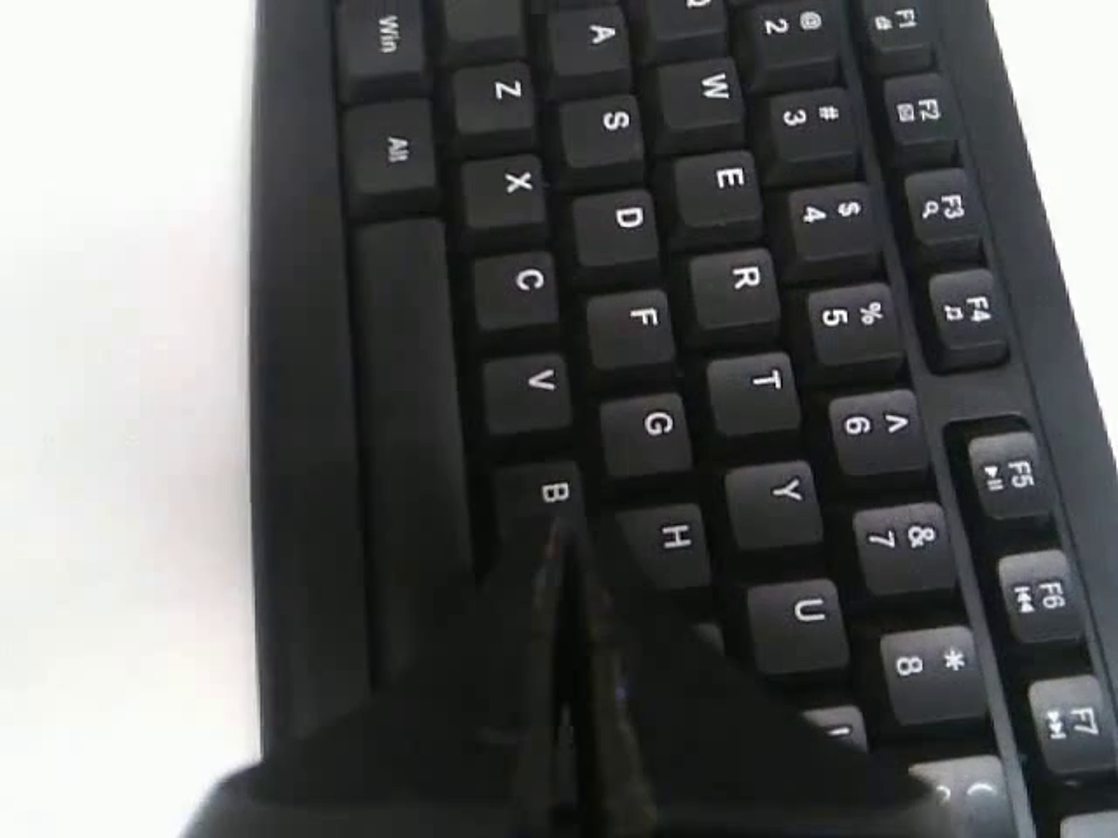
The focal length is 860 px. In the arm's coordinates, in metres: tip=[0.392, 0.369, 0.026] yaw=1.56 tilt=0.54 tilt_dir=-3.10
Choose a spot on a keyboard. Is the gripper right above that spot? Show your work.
Keyboard: at (696, 271)
Spot straight below the gripper: (569, 613)
Gap right in the image ≈ 0.021 m
Gap up in the image ≈ 0.058 m
Image right, in the arm's axes = (cos(yaw), sin(yaw)) = (cos(1.56), sin(1.56)) = (0.011, 1.000)
Image up, in the arm's axes = (-sin(yaw), cos(yaw)) = (-1.000, 0.011)
Move = gap right * image right + gap up * image up = 0.021 * (0.011, 1.000) + 0.058 * (-1.000, 0.011) = (-0.058, 0.022) m
Goal = tip + move = (0.392, 0.369) + (-0.058, 0.022) = (0.334, 0.391) m
Distance to move = sqrt((-0.058)^2 + 0.022^2) = 0.062 m
Lined up (within 0.02 m)? 0.062 >= 0.02, so no
